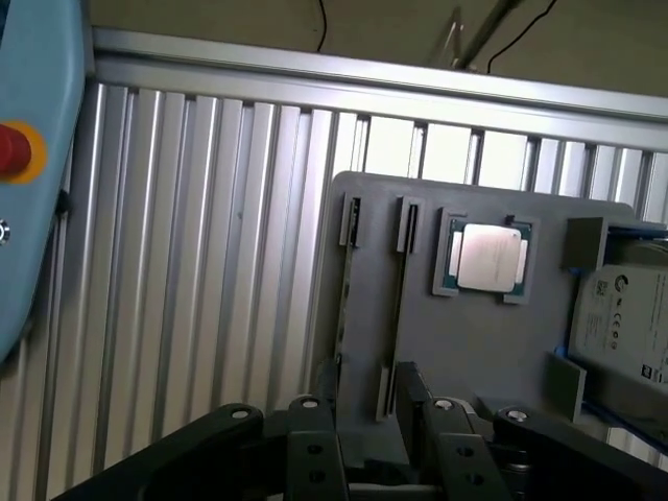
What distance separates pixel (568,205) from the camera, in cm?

27.6 centimetres.

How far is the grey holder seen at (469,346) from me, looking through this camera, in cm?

28.1 centimetres.

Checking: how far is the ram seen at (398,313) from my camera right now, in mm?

The ram seen at (398,313) sits about 276 millimetres away.

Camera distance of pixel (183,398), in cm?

The depth is 29.0 centimetres.

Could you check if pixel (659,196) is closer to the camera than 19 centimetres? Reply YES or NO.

NO

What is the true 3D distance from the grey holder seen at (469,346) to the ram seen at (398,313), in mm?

Roughly 55 millimetres in a straight line.

